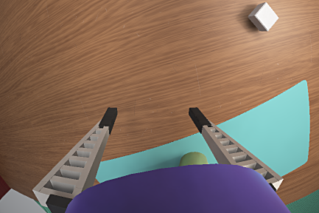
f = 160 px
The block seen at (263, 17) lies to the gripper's right.
